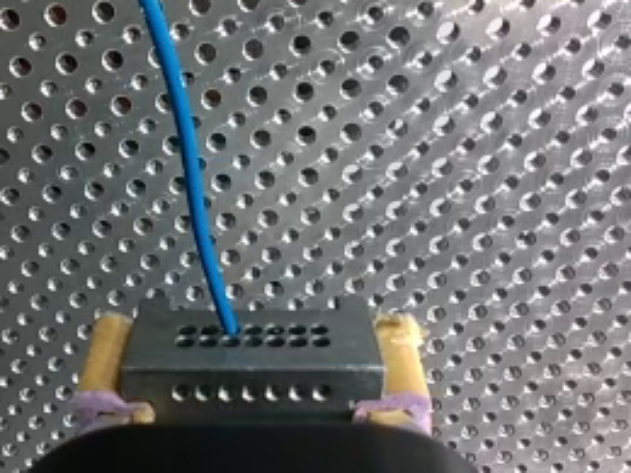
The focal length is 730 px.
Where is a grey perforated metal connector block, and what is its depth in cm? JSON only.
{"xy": [290, 369], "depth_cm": 11.0}
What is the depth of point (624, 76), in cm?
30.5
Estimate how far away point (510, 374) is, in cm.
38.5
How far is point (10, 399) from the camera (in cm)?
40.3
